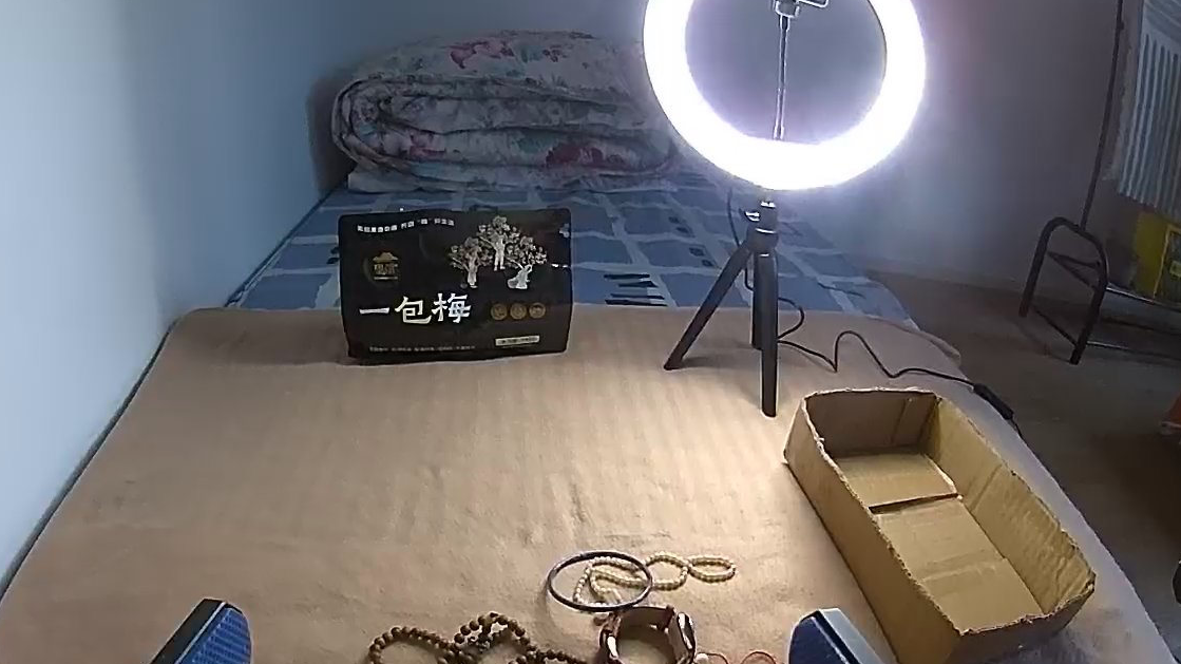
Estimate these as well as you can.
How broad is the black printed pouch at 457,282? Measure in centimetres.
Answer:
15.1 centimetres
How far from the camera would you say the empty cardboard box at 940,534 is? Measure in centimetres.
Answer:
44.5 centimetres
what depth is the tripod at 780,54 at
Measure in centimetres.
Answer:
46.5 centimetres
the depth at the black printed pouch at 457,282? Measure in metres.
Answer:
0.636 metres
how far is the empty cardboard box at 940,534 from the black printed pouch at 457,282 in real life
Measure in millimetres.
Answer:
505 millimetres
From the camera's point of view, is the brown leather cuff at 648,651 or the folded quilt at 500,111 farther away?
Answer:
the folded quilt
